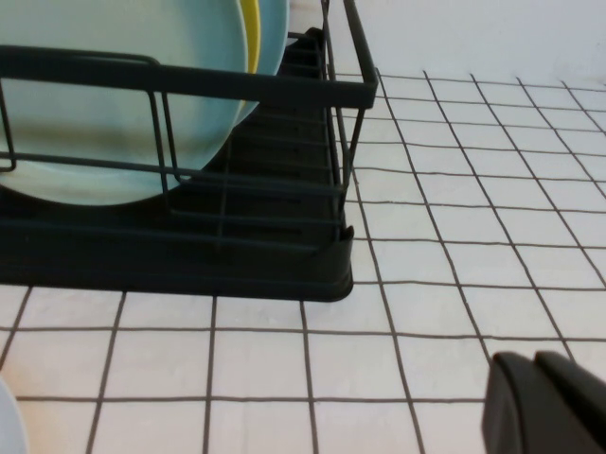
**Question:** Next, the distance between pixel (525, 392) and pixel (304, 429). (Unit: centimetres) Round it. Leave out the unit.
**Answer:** 21

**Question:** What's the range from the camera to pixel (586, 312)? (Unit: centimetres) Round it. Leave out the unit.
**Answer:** 39

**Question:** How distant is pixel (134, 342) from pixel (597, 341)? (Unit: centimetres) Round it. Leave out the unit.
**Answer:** 29

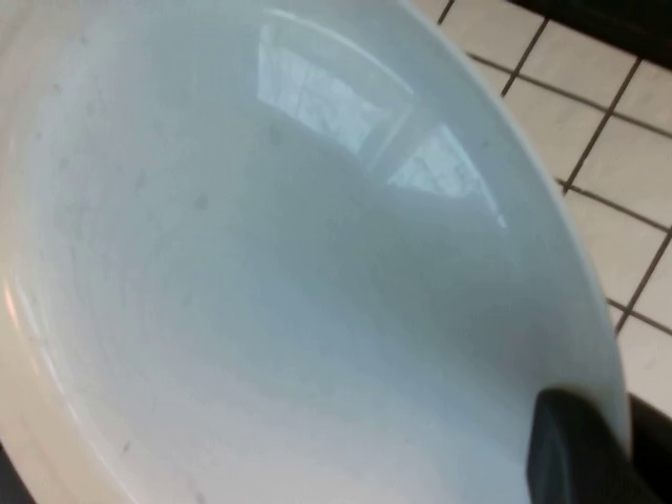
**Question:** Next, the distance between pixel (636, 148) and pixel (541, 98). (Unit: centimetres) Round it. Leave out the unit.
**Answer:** 5

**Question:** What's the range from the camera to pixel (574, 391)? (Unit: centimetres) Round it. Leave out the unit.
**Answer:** 12

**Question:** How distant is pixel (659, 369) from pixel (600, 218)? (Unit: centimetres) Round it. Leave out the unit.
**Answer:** 8

